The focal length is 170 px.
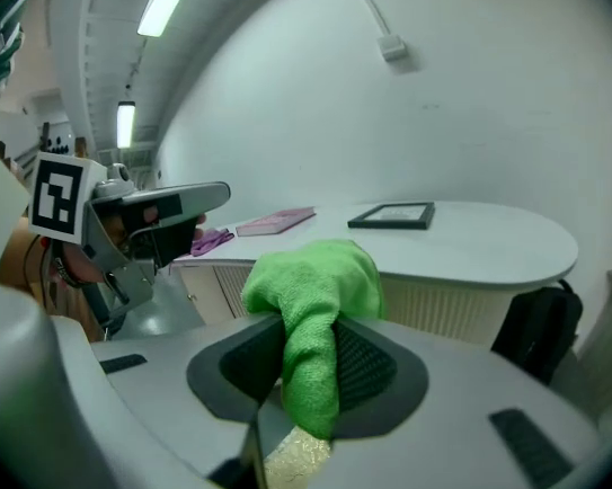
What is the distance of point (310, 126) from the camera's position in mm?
640

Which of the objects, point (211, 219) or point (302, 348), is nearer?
point (302, 348)

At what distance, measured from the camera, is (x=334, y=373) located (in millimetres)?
87

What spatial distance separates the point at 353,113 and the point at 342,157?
0.178 meters

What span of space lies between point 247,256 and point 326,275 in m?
0.227

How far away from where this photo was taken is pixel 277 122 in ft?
2.364

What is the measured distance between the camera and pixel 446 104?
0.336 metres

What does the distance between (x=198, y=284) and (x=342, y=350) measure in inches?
21.98

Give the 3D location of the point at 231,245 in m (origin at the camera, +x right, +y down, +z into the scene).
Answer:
(-0.186, 0.003, 0.407)

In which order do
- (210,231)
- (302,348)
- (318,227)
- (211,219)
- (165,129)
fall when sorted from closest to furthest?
(302,348), (318,227), (210,231), (211,219), (165,129)

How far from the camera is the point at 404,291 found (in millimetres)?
179

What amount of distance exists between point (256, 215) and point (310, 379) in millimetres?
1052

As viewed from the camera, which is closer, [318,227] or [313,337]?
[313,337]

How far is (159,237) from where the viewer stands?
14.5cm

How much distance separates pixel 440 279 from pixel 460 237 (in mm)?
110

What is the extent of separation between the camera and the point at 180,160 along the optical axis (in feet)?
5.124

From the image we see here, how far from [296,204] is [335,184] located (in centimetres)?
23.5

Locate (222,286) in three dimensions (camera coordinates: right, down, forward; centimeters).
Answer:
(-26.4, 13.7, 50.7)

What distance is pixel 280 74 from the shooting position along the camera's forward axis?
60.8cm

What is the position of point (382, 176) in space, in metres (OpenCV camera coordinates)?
(0.279, -0.245, 0.555)

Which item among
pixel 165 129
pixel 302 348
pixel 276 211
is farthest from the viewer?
pixel 165 129

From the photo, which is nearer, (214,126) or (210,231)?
(210,231)

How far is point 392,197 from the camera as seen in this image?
0.561 meters
